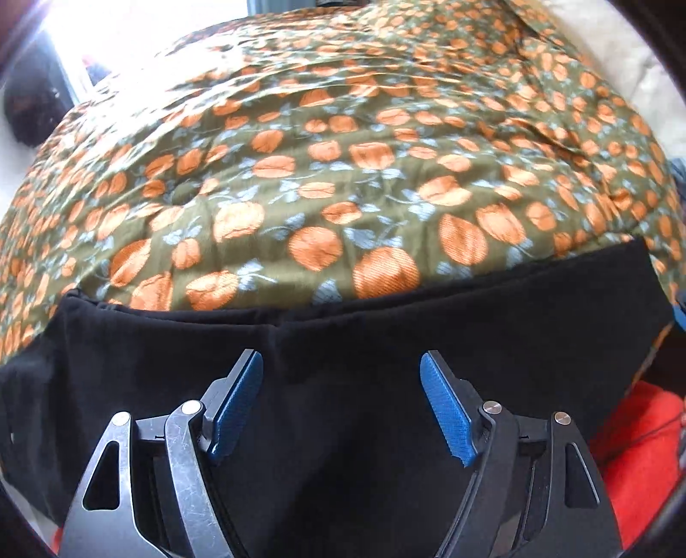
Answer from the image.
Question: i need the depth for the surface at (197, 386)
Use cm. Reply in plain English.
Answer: The surface at (197, 386) lies at roughly 13.9 centimeters from the camera.

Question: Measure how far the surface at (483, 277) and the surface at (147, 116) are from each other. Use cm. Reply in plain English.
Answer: Going straight from the surface at (483, 277) to the surface at (147, 116) covers 53.1 centimeters.

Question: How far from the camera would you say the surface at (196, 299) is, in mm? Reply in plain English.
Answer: In camera coordinates, the surface at (196, 299) has a depth of 167 millimeters.

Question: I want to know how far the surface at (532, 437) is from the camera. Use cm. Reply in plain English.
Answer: Seen from the camera, the surface at (532, 437) lies at a depth of 5.7 centimeters.

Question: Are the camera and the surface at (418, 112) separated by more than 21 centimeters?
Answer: Yep

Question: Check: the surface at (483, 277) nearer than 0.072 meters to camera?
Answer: Nope

